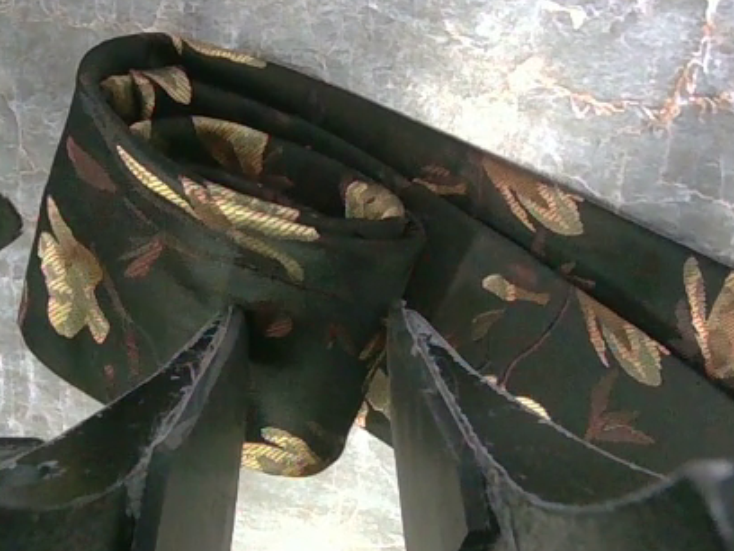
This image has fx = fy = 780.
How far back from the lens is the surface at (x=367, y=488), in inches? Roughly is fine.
8 in.
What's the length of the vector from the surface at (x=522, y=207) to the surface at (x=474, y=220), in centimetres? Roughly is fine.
1 cm.
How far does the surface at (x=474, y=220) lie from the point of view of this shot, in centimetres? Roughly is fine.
16 cm.
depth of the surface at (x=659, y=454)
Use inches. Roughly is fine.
6 in.
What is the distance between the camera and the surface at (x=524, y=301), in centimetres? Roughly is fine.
16 cm.
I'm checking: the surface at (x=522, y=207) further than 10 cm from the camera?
Yes.
